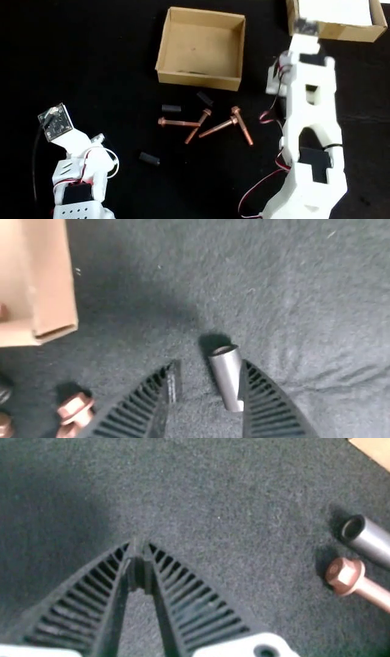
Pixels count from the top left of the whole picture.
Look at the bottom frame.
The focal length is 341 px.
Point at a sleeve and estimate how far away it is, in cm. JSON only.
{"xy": [377, 542], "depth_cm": 16.9}
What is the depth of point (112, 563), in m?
0.113
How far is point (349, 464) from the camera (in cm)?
19.6
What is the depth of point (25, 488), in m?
0.138
